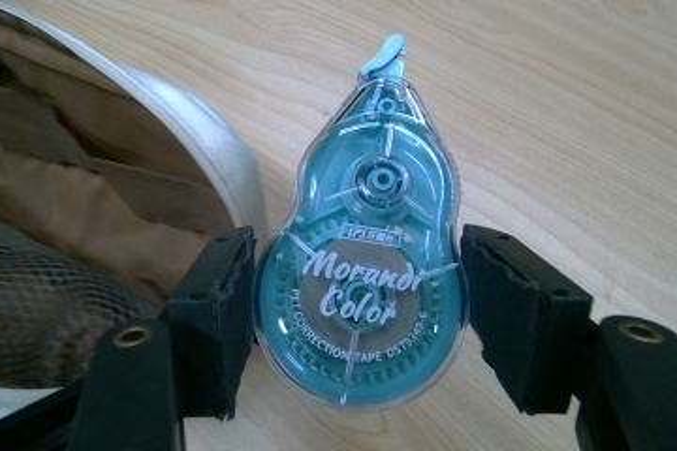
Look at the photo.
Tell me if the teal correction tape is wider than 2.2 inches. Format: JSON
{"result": false}
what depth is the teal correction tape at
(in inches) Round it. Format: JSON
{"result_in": 3}
